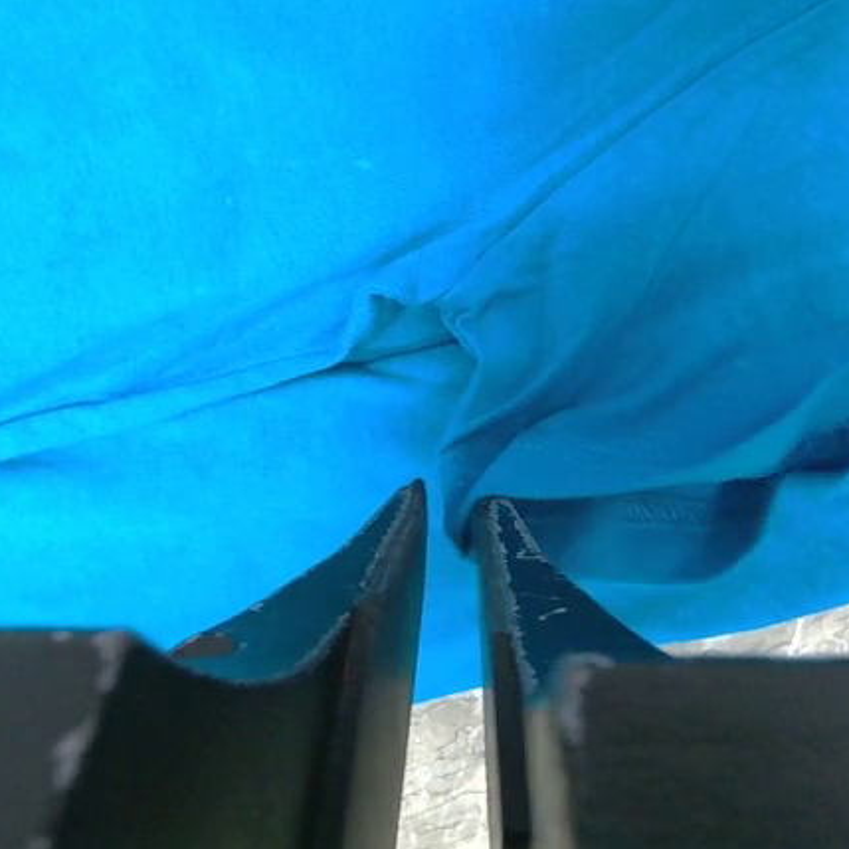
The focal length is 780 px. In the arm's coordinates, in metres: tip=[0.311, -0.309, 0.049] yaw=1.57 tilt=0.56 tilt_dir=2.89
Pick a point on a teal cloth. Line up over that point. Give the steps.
Teal cloth: at (250, 173)
Going straight down, the gripper lands at: (440, 464)
Error right in the image ≈ -0.037 m
Error up in the image ≈ 0.060 m
Image right, in the arm's axes = (cos(yaw), sin(yaw)) = (cos(1.57), sin(1.57)) = (0.001, 1.000)
Image up, in the arm's axes = (-sin(yaw), cos(yaw)) = (-1.000, 0.001)
Move = error right × image right + error up × image up = -0.037 × (0.001, 1.000) + 0.060 × (-1.000, 0.001) = (-0.060, -0.037) m
Goal = tip + move = (0.311, -0.309) + (-0.060, -0.037) = (0.251, -0.346) m
Length of the move = √((-0.060)² + (-0.037)²) = 0.070 m
Lined up to begin with (within 0.02 m)? 0.070 ≥ 0.02, so no
